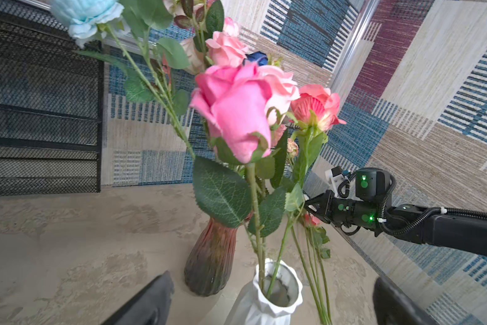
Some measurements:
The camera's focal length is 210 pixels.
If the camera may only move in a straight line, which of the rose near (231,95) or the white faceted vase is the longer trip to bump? The white faceted vase.
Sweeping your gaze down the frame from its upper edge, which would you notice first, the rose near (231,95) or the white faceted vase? The rose.
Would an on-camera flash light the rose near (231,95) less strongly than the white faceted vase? No.
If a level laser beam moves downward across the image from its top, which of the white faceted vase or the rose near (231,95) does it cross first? The rose.
